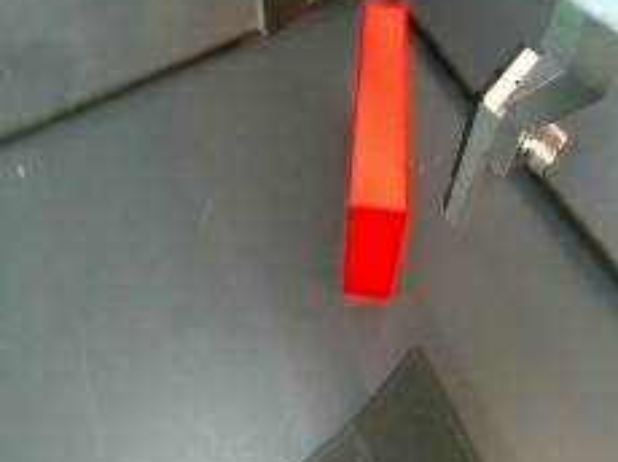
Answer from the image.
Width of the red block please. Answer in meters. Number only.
0.023

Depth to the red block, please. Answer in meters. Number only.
0.174

